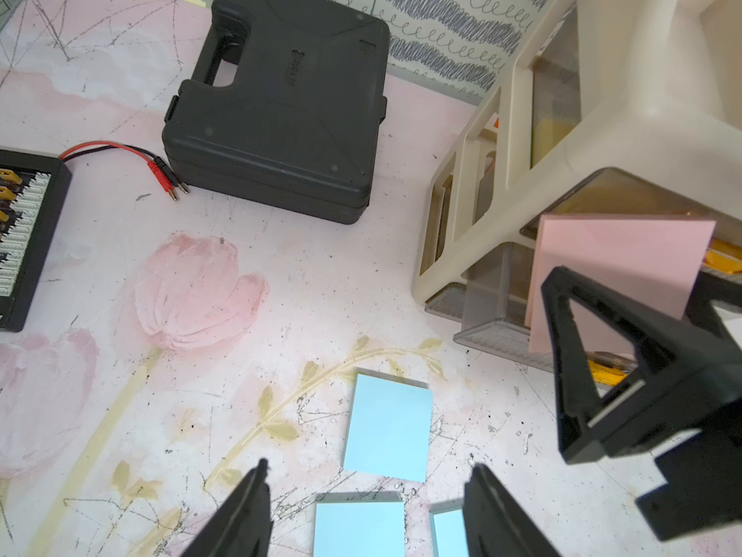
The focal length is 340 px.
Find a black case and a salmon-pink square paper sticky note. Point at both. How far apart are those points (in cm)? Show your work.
Black case: at (272, 139), depth ≈ 30.4 cm
Salmon-pink square paper sticky note: at (642, 255), depth ≈ 17.5 cm
Gap across the image ≈ 25.3 cm
Depth gap = 30.4 - 17.5 = 12.9 cm
Straight-line distance = sqrt(gap across the image^2 + depth gap^2) = sqrt(25.3^2 + 12.9^2) = 28.4 cm
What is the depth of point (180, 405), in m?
0.283
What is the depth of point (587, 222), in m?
0.178
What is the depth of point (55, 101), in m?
0.331
